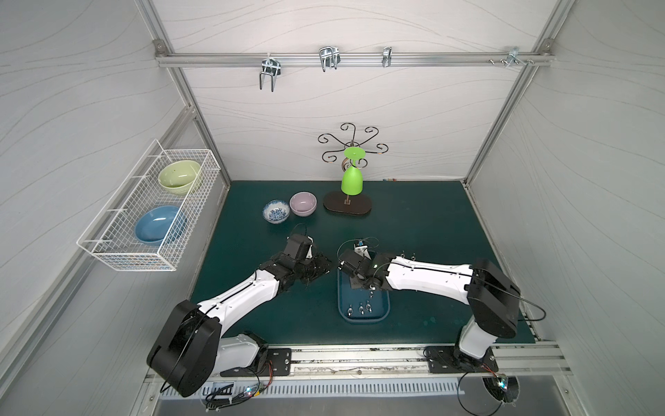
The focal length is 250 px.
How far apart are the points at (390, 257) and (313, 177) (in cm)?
72.2
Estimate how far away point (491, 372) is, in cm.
73.3
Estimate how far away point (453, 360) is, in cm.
74.4
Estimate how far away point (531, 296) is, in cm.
88.7
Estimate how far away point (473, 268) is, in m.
0.488
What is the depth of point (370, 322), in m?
0.829
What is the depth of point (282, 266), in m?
0.653
